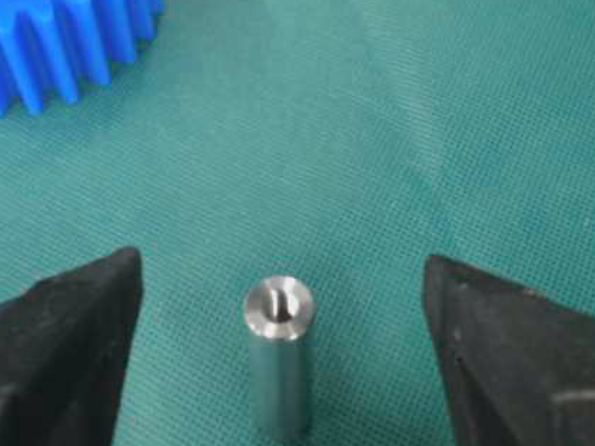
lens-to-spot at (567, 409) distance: 8.8 centimetres
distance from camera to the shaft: 16.6 centimetres
